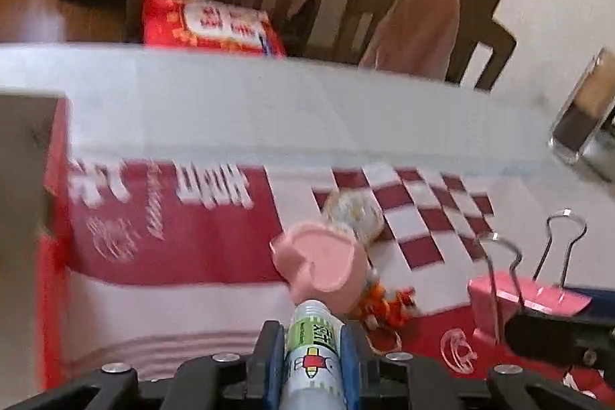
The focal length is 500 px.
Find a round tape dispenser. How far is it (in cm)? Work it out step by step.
Pixel: (354, 213)
Opposite edges: (330, 195), (384, 228)
Apparent size = √((384 − 330)² + (228 − 195)²) = 63 px
Actual size ≈ 5.3 cm
Distance from the camera = focal length × actual size ÷ apparent size = 500 × 5.3 ÷ 63 = 42.1 cm
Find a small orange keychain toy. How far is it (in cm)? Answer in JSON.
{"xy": [390, 303], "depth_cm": 35.7}
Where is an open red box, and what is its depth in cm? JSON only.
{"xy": [52, 236], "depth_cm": 20.9}
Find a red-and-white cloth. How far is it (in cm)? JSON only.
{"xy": [183, 236], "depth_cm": 35.9}
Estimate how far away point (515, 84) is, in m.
1.17
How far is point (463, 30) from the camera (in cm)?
108.1
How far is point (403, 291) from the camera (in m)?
0.37
